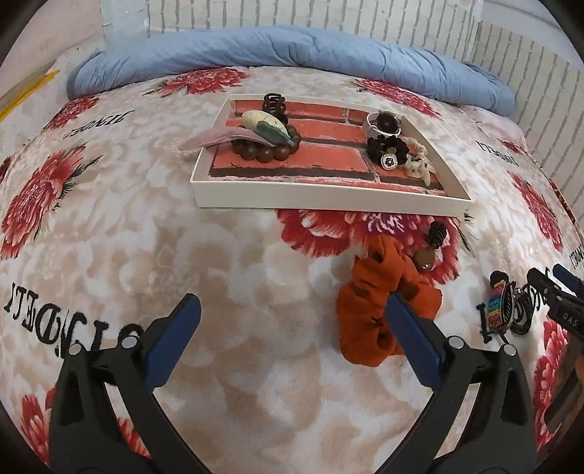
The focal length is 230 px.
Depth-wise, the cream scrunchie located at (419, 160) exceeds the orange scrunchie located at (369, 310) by 133 mm.
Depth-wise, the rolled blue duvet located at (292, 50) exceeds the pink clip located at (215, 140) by 328 mm.
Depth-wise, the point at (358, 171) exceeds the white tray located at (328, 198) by 62 mm.
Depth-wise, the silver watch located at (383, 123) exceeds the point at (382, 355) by 222 mm.
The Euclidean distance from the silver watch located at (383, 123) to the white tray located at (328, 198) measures 247 mm.
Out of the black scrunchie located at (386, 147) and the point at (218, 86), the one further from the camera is the point at (218, 86).
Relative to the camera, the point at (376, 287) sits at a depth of 144 mm.
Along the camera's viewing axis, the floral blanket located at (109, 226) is 182 mm out.
